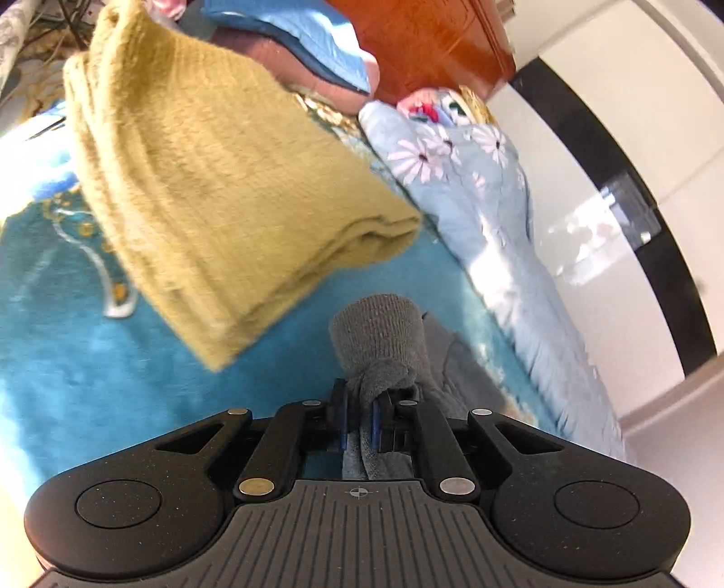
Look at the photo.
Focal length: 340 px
The range from the camera to the bedspread at (91, 362) is 12.8 cm.
The camera is separated from the surface at (616, 208) by 137.0 cm.
The camera sees the surface at (186, 447) at a depth of 7.7 cm.
The depth of the surface at (188, 311) is 16.9 cm.
From the lens, the surface at (383, 101) is about 96.7 cm away.
The front-to-back separation from the surface at (550, 309) back to the surface at (615, 185) is 43.3 cm.
Relative to the camera, the surface at (641, 334) sits at a depth of 143.7 cm.
Measured point to point, the bedspread at (91, 362) and the surface at (188, 311) are 6.2 cm apart.
